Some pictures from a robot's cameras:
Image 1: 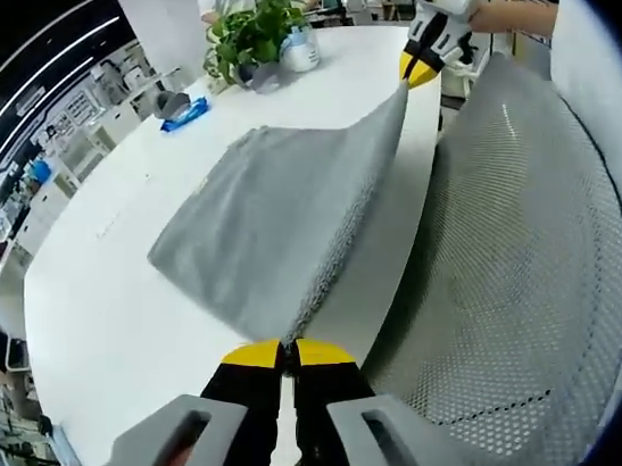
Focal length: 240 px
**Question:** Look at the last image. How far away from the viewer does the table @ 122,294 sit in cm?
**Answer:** Around 29.7 cm.

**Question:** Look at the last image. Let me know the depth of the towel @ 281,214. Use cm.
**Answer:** Approximately 31.4 cm.

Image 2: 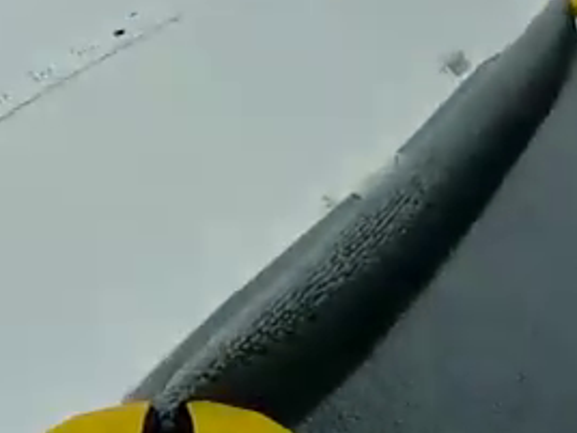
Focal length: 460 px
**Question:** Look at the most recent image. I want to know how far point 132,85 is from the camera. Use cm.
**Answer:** Roughly 29.4 cm from the viewpoint.

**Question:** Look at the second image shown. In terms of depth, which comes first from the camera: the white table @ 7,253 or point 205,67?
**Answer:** The closer one is the white table @ 7,253.

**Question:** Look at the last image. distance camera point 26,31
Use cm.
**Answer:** I'd estimate 37.3 cm.

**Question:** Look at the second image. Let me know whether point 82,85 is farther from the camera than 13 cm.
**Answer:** yes

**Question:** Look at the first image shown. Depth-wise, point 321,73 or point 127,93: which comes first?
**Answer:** Point 321,73, I think.

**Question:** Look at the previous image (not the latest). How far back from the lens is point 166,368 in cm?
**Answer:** It's 22.1 cm away.

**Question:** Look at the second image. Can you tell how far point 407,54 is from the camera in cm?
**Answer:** 29.8 cm from the camera.

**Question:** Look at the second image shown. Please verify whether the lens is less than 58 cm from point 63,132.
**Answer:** yes

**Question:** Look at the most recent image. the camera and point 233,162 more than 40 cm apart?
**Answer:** no

